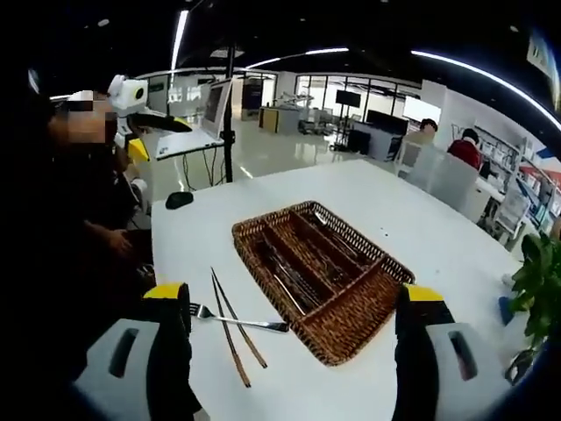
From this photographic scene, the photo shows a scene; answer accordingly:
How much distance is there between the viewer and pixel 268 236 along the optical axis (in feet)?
1.432

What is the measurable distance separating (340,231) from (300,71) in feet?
22.353

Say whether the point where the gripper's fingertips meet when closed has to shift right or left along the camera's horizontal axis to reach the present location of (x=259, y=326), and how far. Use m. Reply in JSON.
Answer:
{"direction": "left", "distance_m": 0.062}

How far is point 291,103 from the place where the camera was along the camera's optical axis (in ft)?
16.657

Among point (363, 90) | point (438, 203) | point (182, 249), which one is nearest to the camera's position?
point (182, 249)

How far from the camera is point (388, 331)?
0.818ft

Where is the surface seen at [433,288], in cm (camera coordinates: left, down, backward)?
(-36.1, 21.3, -32.2)

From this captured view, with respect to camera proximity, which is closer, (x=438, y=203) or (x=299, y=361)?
(x=299, y=361)

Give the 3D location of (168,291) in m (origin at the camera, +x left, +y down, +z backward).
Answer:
(0.069, 0.050, -0.080)

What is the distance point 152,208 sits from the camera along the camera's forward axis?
490 millimetres

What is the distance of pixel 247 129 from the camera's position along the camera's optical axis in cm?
526.7

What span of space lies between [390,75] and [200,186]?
562.8 centimetres

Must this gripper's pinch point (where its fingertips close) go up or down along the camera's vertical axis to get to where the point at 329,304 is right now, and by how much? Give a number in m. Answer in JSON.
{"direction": "down", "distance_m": 0.113}

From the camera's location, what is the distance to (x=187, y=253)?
0.374 m

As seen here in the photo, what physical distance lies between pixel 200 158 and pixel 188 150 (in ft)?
9.959

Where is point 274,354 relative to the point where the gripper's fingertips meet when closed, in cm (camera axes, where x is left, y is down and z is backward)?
(3.5, 18.3, -9.2)

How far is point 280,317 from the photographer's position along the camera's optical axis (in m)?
0.280

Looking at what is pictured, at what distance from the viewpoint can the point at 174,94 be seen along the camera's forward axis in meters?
4.378

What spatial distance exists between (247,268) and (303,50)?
5.380 m

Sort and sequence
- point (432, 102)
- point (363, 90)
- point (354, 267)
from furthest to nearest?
point (363, 90) → point (432, 102) → point (354, 267)

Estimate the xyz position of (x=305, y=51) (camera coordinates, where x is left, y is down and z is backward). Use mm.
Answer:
(-415, -4051, -3645)

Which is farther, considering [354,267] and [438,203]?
[438,203]

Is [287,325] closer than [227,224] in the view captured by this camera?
Yes

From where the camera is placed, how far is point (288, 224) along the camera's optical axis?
0.491m

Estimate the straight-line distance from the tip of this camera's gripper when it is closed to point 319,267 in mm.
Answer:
268

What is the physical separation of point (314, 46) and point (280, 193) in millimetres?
4879

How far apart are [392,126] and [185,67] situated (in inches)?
259.74
